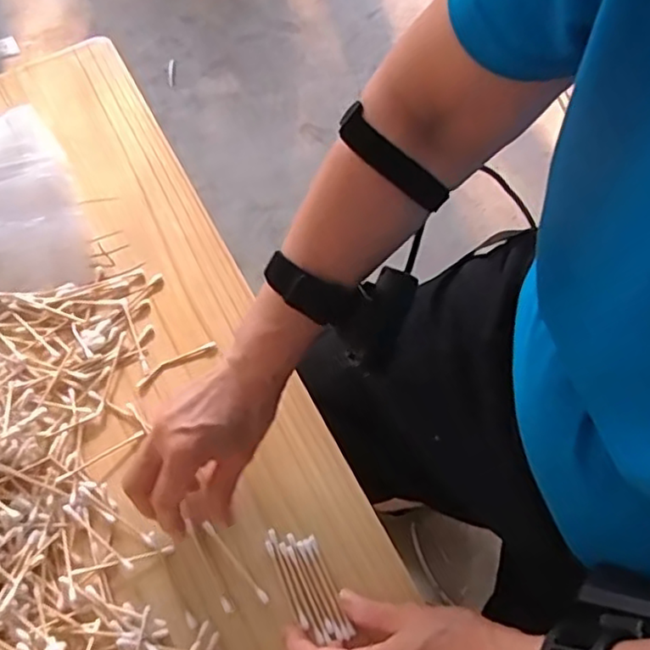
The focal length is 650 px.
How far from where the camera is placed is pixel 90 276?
55.8 cm

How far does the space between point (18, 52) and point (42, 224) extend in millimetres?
989

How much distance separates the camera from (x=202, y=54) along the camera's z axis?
51.64 inches

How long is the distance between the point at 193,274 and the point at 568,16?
379mm

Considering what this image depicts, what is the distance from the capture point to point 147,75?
4.211 ft

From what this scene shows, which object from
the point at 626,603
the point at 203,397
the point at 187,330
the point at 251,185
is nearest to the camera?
the point at 626,603

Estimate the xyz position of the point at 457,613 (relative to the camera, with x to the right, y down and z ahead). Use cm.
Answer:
(8.1, 17.6, 39.6)

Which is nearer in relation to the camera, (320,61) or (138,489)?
(138,489)

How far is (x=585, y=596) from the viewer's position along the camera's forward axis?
0.370m

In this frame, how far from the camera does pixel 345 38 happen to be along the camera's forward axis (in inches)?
52.72

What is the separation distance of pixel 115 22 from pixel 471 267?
113.4 centimetres

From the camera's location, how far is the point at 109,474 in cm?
48.7

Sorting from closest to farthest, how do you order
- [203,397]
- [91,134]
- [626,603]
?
[626,603], [203,397], [91,134]

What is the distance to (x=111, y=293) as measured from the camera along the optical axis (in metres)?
0.551

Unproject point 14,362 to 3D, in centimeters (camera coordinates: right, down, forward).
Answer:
(-25.0, 3.0, 52.3)

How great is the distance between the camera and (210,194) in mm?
1196

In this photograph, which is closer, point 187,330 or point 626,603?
point 626,603

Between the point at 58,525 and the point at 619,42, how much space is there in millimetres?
453

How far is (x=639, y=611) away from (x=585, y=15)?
29.4 cm

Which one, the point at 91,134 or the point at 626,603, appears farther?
the point at 91,134

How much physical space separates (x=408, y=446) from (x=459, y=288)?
0.138m

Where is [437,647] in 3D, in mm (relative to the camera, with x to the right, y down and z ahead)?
(65, 187, 376)

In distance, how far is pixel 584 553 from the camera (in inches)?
15.84
